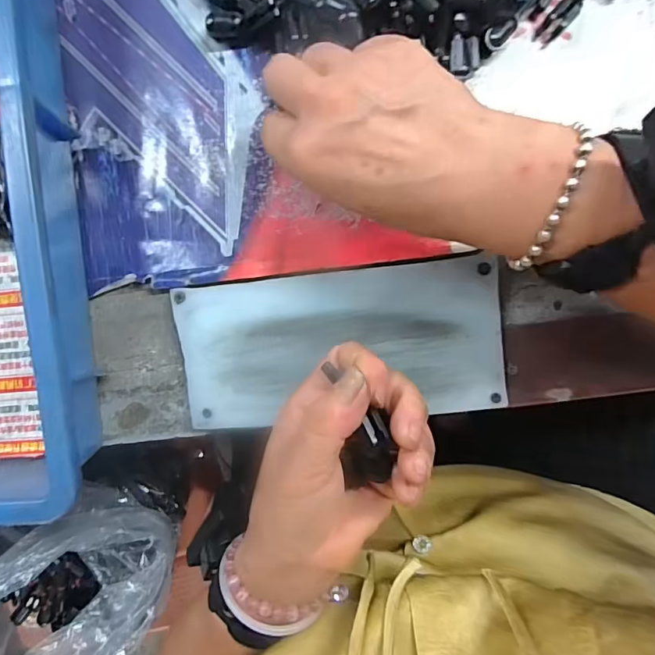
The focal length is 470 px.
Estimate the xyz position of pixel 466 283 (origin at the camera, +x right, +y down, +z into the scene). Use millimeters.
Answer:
(80, -25, 300)

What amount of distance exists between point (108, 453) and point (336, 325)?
0.950 feet

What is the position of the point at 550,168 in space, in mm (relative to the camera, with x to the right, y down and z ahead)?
(84, -62, 201)

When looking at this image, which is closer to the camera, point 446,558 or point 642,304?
point 642,304

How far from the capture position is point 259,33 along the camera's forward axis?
285 millimetres

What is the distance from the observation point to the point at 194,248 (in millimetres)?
295

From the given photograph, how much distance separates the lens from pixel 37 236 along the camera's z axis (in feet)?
0.712

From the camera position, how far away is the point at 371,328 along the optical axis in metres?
0.296

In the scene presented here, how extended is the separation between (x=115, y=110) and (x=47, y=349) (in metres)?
0.169

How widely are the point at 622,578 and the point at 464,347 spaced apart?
17.6cm

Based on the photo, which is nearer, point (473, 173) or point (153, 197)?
point (473, 173)

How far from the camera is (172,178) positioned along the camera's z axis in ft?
0.963

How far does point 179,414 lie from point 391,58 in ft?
0.766

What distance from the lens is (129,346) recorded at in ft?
0.972

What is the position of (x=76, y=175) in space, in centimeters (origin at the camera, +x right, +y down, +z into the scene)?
(-16.6, -9.9, 28.8)

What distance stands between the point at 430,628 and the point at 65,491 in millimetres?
210

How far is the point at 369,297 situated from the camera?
295 millimetres

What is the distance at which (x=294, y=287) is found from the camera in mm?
294

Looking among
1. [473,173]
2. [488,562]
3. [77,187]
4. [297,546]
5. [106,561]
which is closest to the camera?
[473,173]

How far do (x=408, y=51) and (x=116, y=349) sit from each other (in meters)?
0.236

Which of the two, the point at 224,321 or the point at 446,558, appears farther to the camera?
the point at 446,558

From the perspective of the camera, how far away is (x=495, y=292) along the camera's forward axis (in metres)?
0.300

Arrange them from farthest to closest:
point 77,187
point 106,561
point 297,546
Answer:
1. point 106,561
2. point 77,187
3. point 297,546
